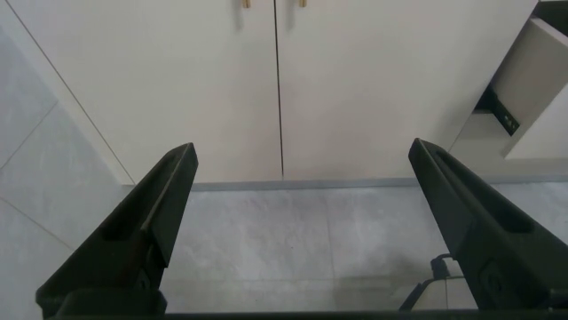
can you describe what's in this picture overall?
a robot gripper's two black fingers reach in from the bottom corners, facing a pale cabinet with two closed doors and small gold-coloured handles. a drawer is pulled open on the right, and the floor is covered in grey tiles. a thin black cord-like thing shows near the bottom right.
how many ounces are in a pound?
there are 16 ounces in a pound.
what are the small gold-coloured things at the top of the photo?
cabinet door handles
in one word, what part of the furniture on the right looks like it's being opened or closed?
drawer
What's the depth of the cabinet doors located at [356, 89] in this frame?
0.529 m.
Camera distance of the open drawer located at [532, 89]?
0.451 m.
